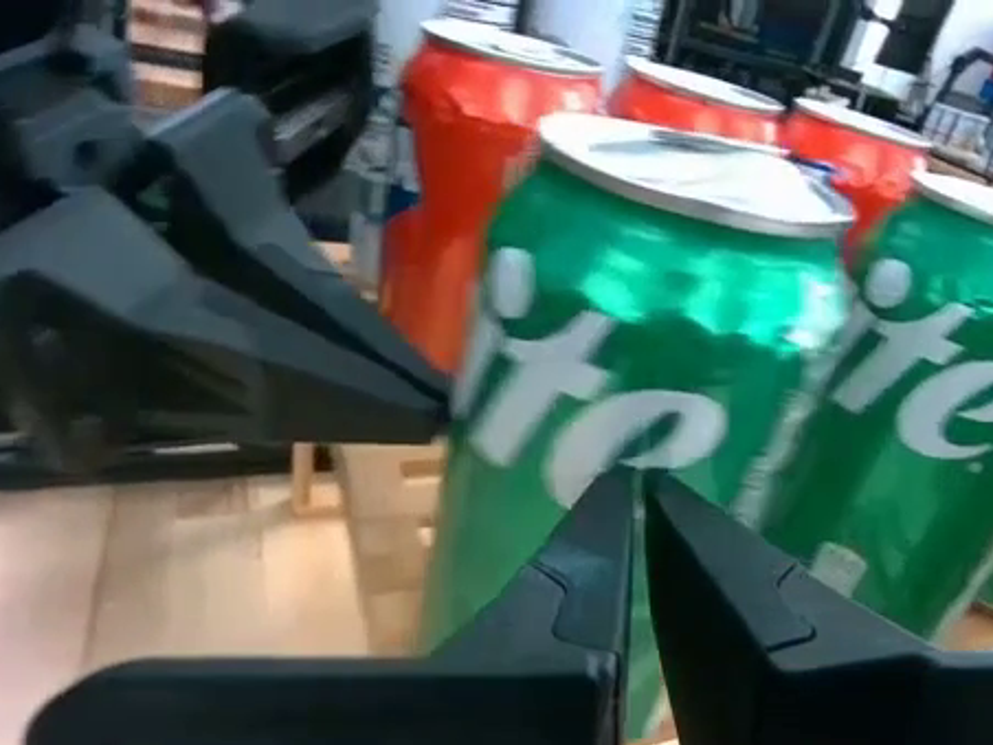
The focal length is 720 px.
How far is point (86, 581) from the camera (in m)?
0.353
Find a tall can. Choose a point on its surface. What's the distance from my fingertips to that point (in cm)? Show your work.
Where the fingertips would meet: pixel (653, 511), depth ≈ 10.9 cm
Tall can: pixel (664, 297), depth ≈ 10.6 cm
Forward = object depth − fingertip depth = 10.6 − 10.9 = -0.3 cm
Right of the fingertips ≈ 0.1 cm
Down from the fingertips ≈ -3.2 cm
Distance = √(forward² + right² + down²) = √((-0.3)² + 0.1² + (-3.2)²) = 3.2 cm
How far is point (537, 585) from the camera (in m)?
0.071
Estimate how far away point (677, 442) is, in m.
0.115
